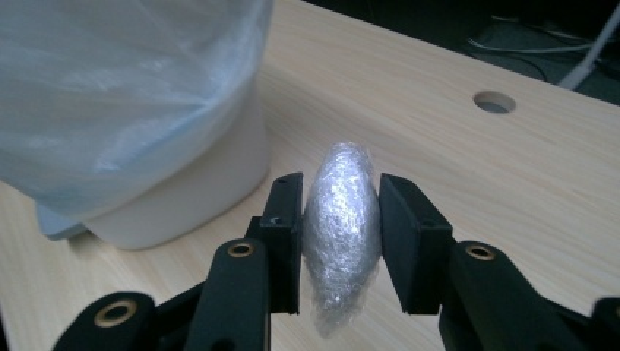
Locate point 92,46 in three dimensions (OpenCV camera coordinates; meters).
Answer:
(-0.111, -0.066, 0.161)

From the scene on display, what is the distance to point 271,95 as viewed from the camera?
0.42m

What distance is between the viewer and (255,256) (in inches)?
2.64

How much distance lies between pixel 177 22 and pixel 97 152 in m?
0.09

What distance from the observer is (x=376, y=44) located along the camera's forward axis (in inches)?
19.56

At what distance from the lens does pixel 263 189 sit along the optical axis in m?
0.32

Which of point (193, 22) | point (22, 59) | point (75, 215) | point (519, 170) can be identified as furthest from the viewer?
point (519, 170)

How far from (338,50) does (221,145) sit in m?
0.32

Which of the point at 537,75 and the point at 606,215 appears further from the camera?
the point at 537,75

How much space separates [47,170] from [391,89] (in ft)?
1.19

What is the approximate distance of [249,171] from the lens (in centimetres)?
29.8

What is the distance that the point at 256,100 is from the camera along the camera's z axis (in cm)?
26.3

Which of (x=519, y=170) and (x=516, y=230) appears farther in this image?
(x=519, y=170)

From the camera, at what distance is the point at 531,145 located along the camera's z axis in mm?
334

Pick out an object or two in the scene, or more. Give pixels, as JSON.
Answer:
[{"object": "clear bag", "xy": [125, 94]}]

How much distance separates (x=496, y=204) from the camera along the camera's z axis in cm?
28.9

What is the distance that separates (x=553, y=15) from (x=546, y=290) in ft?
7.75

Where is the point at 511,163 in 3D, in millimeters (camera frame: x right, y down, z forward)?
(204, -12, 320)
